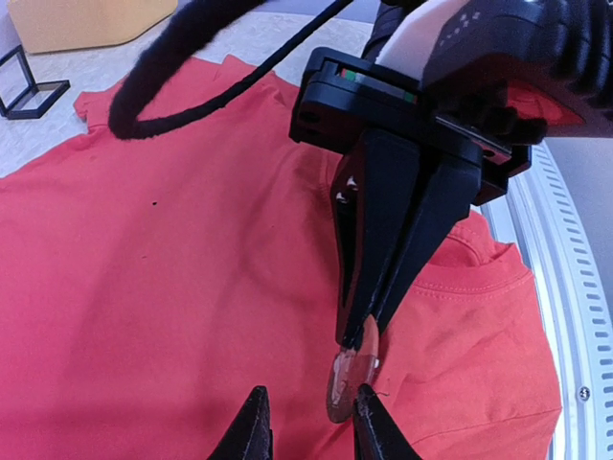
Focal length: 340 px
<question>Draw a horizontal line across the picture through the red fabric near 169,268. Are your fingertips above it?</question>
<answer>no</answer>
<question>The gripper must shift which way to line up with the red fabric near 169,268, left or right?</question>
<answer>left</answer>
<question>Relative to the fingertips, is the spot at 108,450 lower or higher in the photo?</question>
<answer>lower</answer>
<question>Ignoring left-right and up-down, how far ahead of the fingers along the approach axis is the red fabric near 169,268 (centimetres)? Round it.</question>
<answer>10</answer>
